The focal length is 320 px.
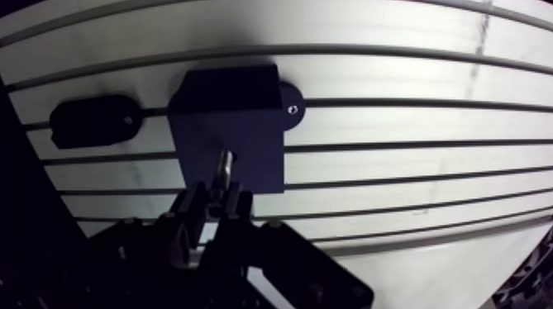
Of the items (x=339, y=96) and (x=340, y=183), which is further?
(x=340, y=183)

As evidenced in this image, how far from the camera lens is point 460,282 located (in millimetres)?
505

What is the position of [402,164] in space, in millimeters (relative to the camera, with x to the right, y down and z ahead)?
(135, 11, 322)

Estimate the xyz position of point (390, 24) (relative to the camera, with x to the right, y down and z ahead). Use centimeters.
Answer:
(9.1, -10.5, 22.7)

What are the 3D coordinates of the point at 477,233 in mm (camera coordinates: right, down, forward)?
(318, 122, 416)

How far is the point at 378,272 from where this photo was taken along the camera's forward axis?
443 mm

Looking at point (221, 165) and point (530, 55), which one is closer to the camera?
point (221, 165)

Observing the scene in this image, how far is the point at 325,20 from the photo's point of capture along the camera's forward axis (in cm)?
22.6

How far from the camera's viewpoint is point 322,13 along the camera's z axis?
0.730 feet

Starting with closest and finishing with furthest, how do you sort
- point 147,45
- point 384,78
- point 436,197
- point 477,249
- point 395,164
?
point 147,45, point 384,78, point 395,164, point 436,197, point 477,249

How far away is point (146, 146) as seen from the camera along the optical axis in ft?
0.964

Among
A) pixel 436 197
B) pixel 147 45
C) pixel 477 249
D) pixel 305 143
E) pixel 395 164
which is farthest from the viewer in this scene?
pixel 477 249

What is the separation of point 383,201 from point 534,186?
10.60 inches

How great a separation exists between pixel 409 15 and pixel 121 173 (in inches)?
12.53

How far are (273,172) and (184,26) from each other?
13.1cm

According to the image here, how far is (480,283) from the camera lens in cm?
52.3

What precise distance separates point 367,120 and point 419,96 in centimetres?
5.5

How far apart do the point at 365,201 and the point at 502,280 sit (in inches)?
19.37

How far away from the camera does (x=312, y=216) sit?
0.370 metres

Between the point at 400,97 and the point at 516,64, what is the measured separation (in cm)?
14.5

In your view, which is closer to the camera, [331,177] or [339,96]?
[339,96]

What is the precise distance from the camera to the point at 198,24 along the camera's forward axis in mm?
224

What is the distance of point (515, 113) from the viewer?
28.2 centimetres
